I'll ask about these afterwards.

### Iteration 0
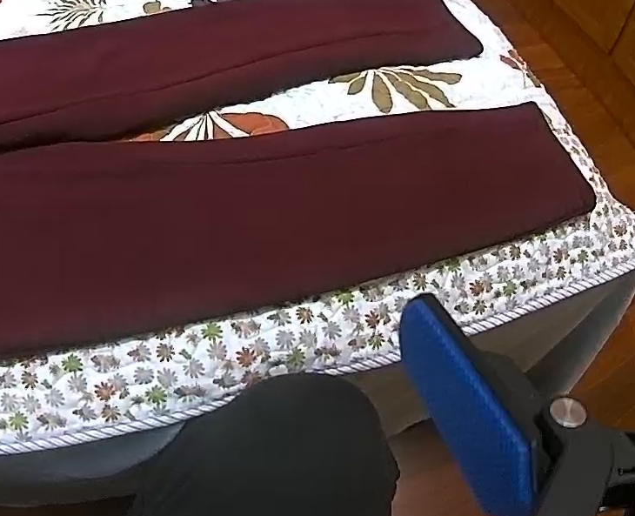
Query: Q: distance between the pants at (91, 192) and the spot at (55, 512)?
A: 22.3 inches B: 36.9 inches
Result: A
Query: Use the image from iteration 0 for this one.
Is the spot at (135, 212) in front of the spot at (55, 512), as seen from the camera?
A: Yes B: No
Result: A
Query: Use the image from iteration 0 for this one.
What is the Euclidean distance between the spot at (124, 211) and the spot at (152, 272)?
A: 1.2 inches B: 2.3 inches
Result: B

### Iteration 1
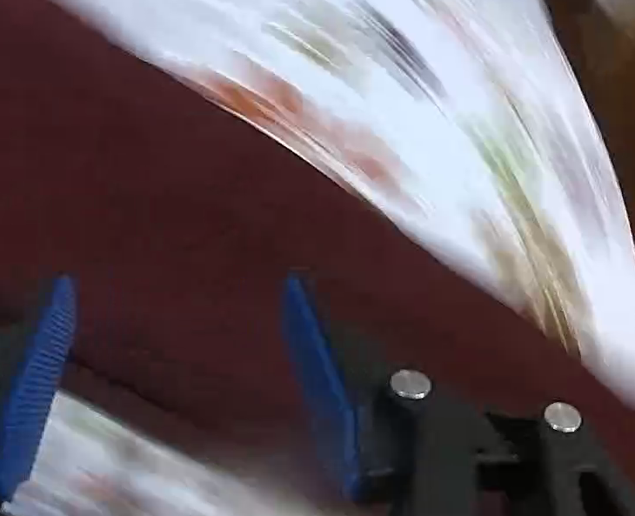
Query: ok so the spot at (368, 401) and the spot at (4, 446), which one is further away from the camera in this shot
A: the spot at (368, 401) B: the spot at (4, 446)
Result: A
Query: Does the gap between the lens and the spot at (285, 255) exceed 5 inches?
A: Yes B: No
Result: A
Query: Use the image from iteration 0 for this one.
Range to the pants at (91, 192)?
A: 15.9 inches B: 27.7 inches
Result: A
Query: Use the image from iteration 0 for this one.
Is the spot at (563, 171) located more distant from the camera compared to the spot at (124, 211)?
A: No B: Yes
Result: B

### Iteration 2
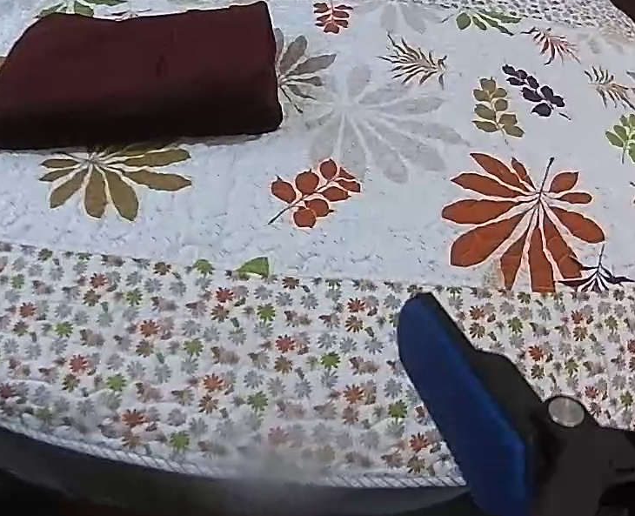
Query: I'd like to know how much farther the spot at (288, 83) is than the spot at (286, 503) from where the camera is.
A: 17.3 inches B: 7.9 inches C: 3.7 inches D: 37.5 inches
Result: B
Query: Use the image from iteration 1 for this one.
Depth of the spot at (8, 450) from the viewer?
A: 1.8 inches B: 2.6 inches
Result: B
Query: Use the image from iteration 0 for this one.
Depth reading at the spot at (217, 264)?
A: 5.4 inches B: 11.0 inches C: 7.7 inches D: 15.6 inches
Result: D
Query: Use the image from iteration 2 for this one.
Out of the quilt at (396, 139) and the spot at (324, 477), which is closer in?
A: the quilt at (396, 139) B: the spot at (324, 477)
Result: B
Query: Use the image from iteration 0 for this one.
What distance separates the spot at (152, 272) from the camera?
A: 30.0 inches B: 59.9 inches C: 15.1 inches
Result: C
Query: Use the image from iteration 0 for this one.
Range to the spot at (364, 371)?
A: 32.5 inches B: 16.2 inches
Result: B
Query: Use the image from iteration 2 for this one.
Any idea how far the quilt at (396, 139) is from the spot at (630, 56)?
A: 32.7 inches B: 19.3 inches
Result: B
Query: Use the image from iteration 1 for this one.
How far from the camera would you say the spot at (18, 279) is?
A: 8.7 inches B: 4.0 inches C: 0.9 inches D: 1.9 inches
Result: A
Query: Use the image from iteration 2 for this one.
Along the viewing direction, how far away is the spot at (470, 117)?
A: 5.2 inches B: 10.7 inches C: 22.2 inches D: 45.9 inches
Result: C
